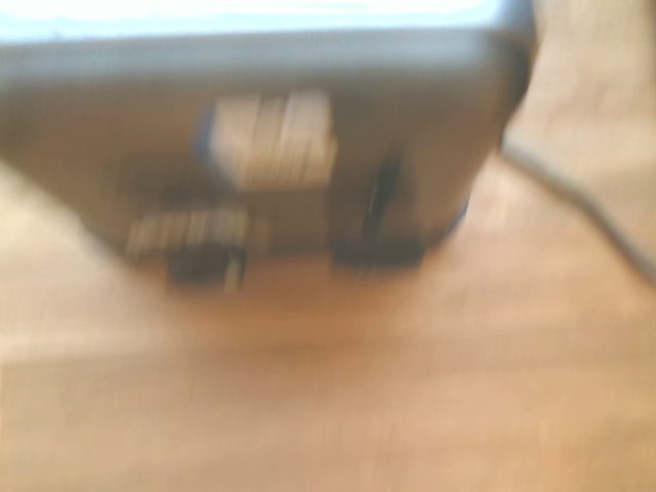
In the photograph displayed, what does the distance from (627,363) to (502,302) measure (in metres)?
0.063

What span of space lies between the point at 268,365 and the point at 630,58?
23.8cm

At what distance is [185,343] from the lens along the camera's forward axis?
29.0 centimetres

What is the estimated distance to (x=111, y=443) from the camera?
11.10 inches

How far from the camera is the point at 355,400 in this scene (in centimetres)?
28.7

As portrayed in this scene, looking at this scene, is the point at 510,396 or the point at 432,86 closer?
the point at 432,86

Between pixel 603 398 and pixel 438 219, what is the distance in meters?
0.124

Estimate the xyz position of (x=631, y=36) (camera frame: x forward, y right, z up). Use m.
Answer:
(0.321, 0.155, 0.104)

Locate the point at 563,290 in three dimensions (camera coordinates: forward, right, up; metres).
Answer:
(0.297, 0.111, -0.024)

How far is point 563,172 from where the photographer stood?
12.08 inches

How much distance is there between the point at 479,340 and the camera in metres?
0.293

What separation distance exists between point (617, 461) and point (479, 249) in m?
0.114

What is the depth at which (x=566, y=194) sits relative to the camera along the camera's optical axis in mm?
305

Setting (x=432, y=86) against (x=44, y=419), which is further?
(x=44, y=419)

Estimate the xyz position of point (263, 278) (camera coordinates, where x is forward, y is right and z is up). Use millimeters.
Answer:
(295, -31, -18)

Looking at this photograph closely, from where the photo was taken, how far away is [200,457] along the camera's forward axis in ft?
0.924

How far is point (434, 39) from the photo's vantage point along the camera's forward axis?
0.441 ft

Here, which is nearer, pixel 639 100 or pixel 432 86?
pixel 432 86

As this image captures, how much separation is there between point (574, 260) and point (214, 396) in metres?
0.181

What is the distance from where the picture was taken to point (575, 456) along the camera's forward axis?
28.5 cm

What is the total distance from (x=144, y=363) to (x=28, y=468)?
67mm
